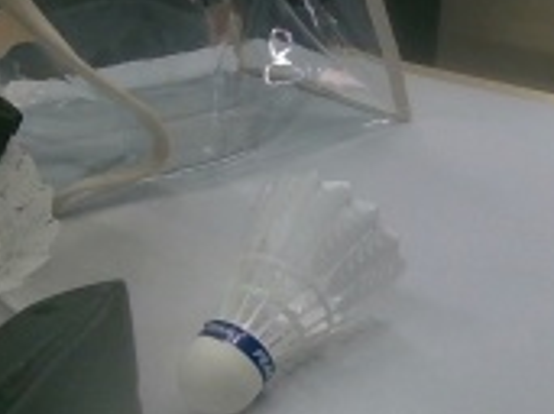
<question>Report the depth value at pixel x=34, y=205. Use a full sentence.</question>
<answer>The z-distance from the camera to pixel x=34, y=205 is 27.4 cm.</answer>
<question>Give me the range from the camera to pixel x=95, y=305. Use a full sentence.</question>
<answer>The camera sees pixel x=95, y=305 at a depth of 8.1 cm.</answer>
<question>Give me the direct distance from pixel x=545, y=173 to pixel x=95, y=305. Use a full sentence.</question>
<answer>The estimated distance from pixel x=95, y=305 to pixel x=545, y=173 is 34.7 cm.</answer>
<question>Tell me the distance between pixel x=8, y=350 and pixel x=43, y=363. Use a full sentence.</question>
<answer>The estimated distance from pixel x=43, y=363 to pixel x=8, y=350 is 0.4 cm.</answer>
<question>For this image, determine the depth of pixel x=108, y=373. Use a full sentence.</question>
<answer>The range from the camera to pixel x=108, y=373 is 8.2 cm.</answer>
<question>Which of pixel x=43, y=363 or pixel x=345, y=130 is the shorter distance from the camera? Use a full sentence.</question>
<answer>Of pixel x=43, y=363 and pixel x=345, y=130, the one in front from the camera's view is pixel x=43, y=363.</answer>
<question>Is pixel x=8, y=350 less than 4 cm out from the lens? (yes/no)</question>
<answer>no</answer>
<question>Please verify whether the lens is less than 20 cm from pixel x=545, y=173. (yes/no)</question>
<answer>no</answer>
